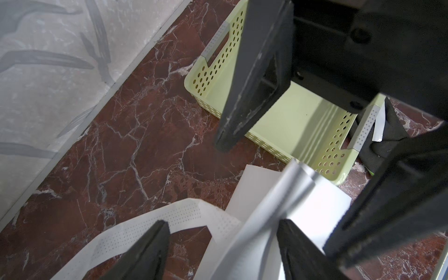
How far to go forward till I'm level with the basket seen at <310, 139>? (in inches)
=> 9.0 in
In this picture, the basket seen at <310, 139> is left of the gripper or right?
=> right
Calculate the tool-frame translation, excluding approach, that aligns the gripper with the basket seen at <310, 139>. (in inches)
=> 7.2 in right and 2.4 in down
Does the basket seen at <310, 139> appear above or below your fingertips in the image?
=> above
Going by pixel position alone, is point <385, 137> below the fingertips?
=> no
